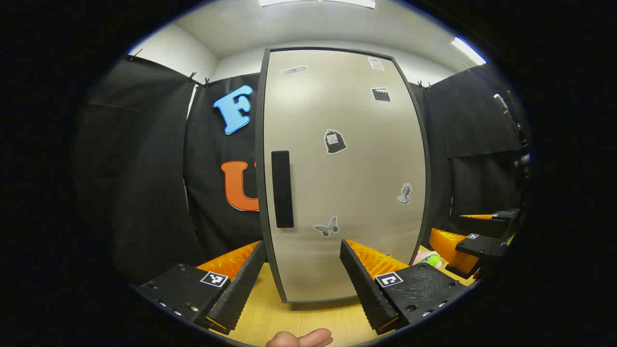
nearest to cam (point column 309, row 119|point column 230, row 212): Point column 309, row 119
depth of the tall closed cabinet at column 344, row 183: 269 mm
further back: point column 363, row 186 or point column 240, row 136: Point column 240, row 136
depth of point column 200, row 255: 595 mm
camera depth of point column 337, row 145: 270 mm
